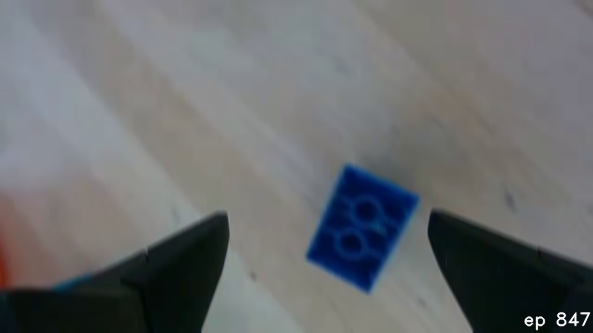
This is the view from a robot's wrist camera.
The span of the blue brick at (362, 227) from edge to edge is 32mm.
